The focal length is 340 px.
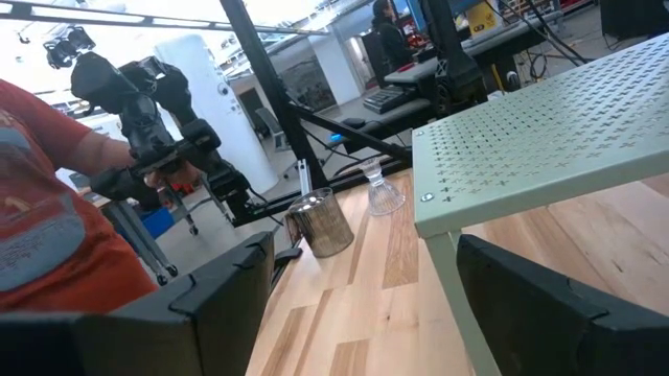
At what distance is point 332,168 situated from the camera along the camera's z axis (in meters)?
0.98

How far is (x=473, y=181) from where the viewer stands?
0.707ft

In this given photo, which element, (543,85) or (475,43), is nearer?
(543,85)

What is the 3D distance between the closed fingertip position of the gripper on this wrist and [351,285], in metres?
0.35

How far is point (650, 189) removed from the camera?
0.35 meters

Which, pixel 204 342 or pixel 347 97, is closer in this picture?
pixel 204 342

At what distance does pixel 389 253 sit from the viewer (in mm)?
474

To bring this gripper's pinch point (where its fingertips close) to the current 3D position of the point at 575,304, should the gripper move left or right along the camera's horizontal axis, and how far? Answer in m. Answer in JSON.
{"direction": "right", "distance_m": 0.034}

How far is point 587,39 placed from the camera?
328.0 centimetres

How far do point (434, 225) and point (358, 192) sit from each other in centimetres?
55.6

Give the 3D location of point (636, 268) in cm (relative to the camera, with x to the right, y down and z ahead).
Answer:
(25.1, 6.6, 28.1)

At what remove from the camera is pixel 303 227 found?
52.7 cm

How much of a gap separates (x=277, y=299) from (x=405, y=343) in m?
0.23

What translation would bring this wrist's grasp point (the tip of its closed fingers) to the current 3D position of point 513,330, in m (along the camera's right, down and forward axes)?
(0.031, 0.014, -0.031)

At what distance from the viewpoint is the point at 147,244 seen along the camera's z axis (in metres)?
2.68

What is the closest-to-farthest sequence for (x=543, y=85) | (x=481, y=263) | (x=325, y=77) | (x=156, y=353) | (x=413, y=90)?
(x=156, y=353)
(x=481, y=263)
(x=543, y=85)
(x=413, y=90)
(x=325, y=77)

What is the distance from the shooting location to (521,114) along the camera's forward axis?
0.949 feet

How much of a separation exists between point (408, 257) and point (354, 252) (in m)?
0.10

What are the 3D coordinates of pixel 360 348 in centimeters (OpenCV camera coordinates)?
(2.5, 15.8, 33.8)

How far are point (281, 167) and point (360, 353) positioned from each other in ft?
12.03

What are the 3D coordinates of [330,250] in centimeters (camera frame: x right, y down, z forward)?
(-0.7, 9.5, 53.8)

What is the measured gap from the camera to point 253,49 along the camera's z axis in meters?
0.71

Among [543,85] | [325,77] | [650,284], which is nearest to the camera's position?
[650,284]

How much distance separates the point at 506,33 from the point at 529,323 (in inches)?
51.34

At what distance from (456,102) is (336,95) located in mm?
3644

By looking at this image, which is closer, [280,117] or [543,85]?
[543,85]

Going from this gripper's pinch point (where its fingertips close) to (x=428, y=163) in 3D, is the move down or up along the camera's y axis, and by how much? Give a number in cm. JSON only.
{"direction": "up", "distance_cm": 4.0}
